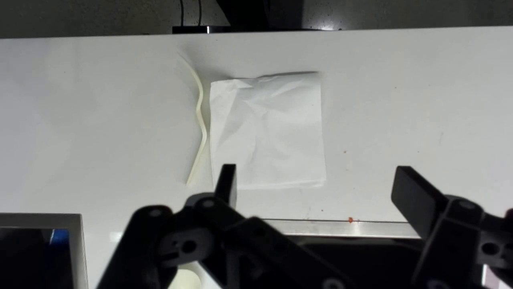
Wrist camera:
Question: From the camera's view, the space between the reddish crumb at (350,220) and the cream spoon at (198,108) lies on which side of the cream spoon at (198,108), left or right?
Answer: Right.

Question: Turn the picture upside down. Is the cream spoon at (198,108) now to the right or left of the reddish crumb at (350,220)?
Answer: Right.

